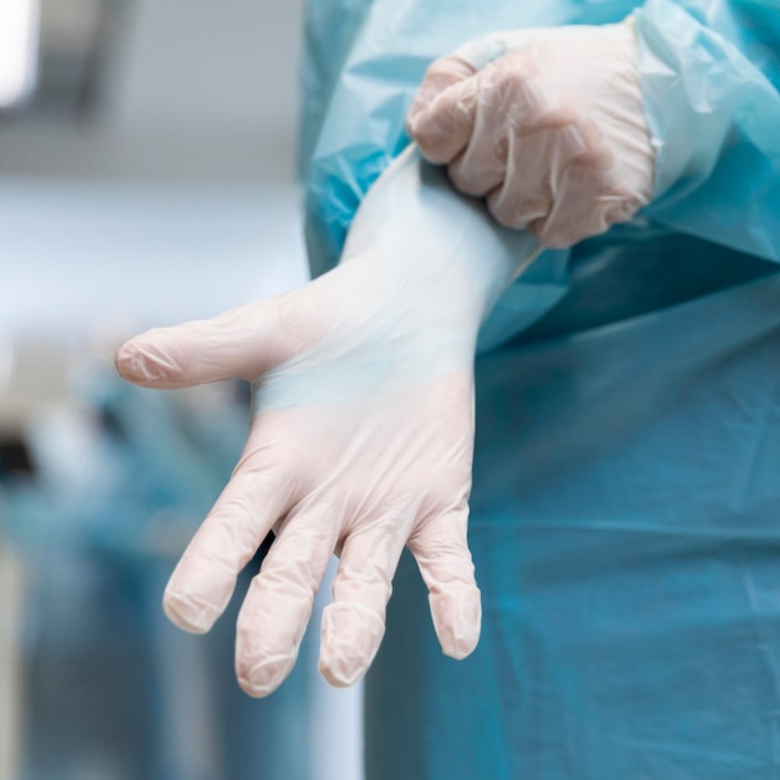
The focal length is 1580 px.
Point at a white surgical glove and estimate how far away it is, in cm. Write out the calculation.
Location: (345, 430)
Edge pixels: (259, 695), (428, 168)
Size in the image = sqrt((428 - 259)**2 + (695 - 168)**2) = 553 px
True size ~ 22.0 cm
Distance = focal length * true size / size in the image = 1580 * 22.0 / 553 = 62.9 cm
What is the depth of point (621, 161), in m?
0.660
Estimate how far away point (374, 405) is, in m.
0.641
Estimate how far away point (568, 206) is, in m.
0.672
